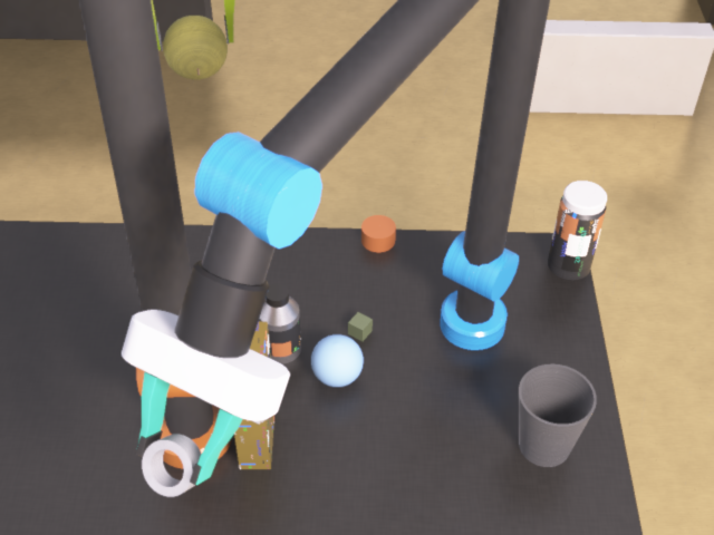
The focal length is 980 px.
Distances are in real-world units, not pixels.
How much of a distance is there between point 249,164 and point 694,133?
2.282 m

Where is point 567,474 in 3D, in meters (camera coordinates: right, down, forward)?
(0.253, 0.249, 1.176)

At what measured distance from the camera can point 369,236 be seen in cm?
141.9

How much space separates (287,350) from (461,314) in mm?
235

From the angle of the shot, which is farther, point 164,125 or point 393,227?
point 393,227

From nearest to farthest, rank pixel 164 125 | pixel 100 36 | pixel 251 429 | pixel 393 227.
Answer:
pixel 100 36
pixel 164 125
pixel 251 429
pixel 393 227

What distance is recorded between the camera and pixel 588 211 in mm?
1299

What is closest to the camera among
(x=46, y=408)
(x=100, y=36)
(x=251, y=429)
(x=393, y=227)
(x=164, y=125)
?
(x=100, y=36)

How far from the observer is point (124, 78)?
0.823 m

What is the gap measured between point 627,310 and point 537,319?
100.9cm

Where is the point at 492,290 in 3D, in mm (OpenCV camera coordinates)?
(169, 28, 1215)

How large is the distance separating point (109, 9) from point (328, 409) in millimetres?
622

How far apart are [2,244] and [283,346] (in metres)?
0.484

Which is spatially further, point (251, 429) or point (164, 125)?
point (251, 429)

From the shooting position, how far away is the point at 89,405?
1242 millimetres

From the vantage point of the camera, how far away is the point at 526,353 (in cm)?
130.5

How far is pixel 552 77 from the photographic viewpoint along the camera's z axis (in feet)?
8.910

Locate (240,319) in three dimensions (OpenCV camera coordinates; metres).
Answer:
(-0.090, 0.040, 0.758)

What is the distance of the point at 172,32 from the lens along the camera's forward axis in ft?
4.104

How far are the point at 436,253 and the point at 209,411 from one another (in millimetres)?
447

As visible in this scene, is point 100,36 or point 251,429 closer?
point 100,36

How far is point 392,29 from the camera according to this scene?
802 mm

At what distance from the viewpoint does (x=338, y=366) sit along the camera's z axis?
121.9 cm
